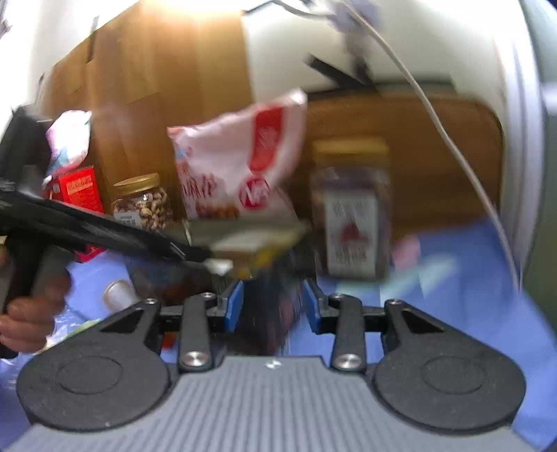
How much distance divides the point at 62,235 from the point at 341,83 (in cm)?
36.1

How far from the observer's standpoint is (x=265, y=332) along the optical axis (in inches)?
7.63

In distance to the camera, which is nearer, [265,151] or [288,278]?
[288,278]

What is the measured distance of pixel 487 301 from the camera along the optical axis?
7.23 inches

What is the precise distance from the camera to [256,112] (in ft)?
1.046

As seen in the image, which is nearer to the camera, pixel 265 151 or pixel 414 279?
pixel 414 279

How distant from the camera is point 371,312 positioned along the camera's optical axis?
8.7 cm

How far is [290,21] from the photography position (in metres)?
0.307

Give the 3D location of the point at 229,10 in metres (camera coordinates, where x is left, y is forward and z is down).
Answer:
(0.068, 0.316, -0.345)

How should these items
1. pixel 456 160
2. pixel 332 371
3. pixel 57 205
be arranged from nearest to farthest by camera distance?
pixel 332 371, pixel 57 205, pixel 456 160

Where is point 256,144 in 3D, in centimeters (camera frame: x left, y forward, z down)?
(1.9, 32.9, -10.0)

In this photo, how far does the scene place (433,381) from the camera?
38mm

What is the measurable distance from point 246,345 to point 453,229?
33.9 centimetres

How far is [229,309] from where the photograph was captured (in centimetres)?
9.3

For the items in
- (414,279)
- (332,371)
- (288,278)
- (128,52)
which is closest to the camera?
(332,371)

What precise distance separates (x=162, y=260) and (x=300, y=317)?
0.151m

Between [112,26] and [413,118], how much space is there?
2.037 feet

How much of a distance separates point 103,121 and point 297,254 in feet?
1.717

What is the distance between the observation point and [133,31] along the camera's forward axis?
35.8 cm

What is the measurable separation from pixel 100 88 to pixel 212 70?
0.304 metres

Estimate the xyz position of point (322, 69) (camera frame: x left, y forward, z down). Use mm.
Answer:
(-73, 321, -219)

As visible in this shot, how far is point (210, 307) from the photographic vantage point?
0.092m

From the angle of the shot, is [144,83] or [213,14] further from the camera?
[144,83]
